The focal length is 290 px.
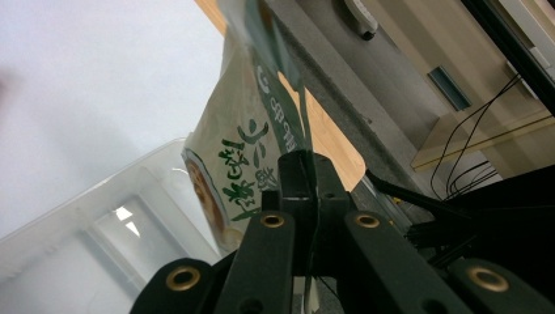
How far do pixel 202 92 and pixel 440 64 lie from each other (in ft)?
3.824

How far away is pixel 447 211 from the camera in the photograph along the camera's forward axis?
1.094 m

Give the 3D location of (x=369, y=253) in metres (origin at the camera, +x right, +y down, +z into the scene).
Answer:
(0.019, 0.020, 0.058)

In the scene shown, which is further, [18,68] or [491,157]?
[491,157]

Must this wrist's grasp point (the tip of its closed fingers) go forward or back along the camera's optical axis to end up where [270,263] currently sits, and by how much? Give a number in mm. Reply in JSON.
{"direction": "back", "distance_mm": 56}

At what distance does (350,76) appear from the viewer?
1.520 metres

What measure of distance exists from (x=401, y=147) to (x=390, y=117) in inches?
7.01

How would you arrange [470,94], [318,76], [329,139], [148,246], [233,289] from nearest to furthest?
1. [233,289]
2. [148,246]
3. [329,139]
4. [470,94]
5. [318,76]

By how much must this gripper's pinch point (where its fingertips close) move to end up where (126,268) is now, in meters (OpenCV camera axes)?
(-0.138, 0.090, 0.130)

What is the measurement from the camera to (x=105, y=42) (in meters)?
0.309

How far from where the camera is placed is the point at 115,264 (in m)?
0.240

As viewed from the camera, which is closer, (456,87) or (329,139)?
(329,139)

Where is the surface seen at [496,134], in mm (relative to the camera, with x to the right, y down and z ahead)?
(901, -92, 1156)

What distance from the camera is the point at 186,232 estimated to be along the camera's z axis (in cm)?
27.6

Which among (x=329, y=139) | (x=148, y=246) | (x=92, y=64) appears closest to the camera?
(x=148, y=246)

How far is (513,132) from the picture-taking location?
1.101 metres

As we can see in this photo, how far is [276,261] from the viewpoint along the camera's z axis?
57 millimetres

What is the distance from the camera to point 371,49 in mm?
1718

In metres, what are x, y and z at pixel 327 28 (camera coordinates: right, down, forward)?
(0.286, -0.723, 1.594)

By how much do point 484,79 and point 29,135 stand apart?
1.363 metres

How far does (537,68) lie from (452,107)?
1.750ft

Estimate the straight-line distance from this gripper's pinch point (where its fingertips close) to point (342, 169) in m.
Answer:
0.332

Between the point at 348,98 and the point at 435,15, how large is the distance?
502mm

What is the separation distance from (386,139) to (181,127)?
52.66 inches

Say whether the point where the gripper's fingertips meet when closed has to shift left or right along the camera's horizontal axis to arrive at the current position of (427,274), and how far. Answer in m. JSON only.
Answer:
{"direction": "right", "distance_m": 0.019}

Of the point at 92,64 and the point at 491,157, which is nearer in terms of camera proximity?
the point at 92,64

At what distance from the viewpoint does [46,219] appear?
197mm
